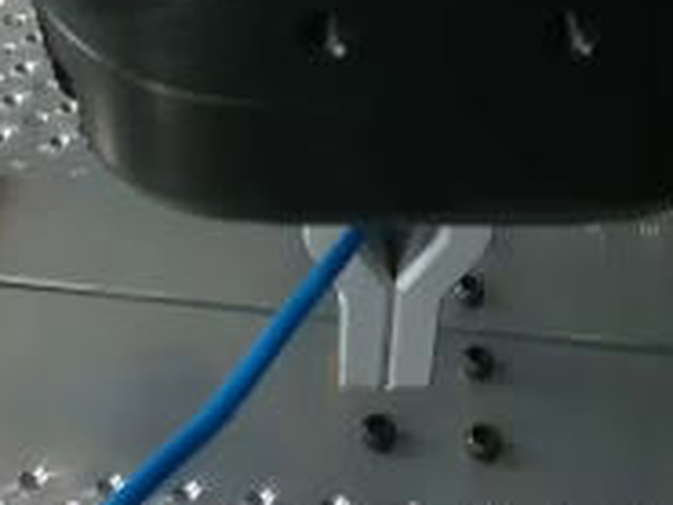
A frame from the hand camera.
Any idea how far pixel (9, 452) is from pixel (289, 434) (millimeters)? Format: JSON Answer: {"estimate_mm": 76}
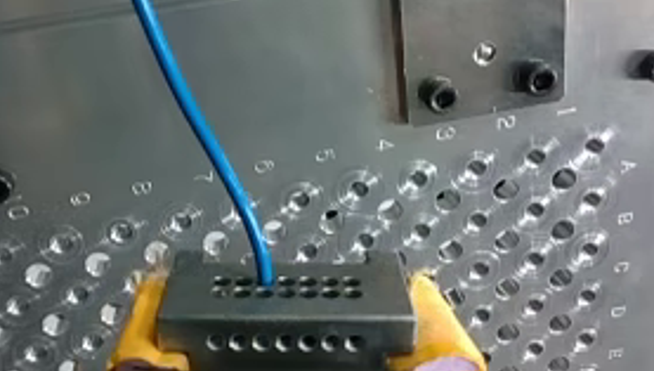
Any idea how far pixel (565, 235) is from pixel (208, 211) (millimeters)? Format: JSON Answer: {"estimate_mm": 127}
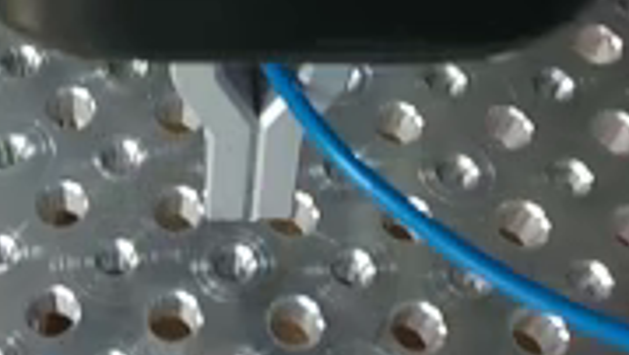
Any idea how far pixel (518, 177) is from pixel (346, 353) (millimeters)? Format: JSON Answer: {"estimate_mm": 48}
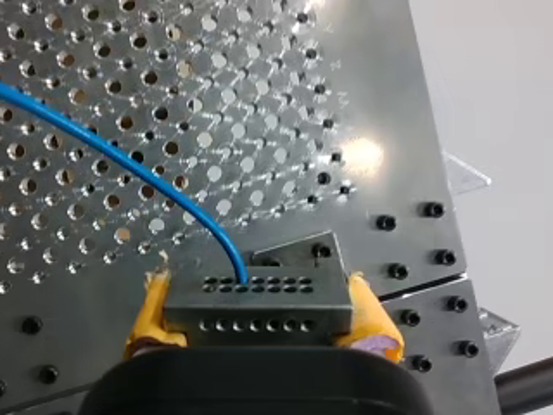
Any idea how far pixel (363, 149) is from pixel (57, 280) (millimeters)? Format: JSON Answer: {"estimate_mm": 190}
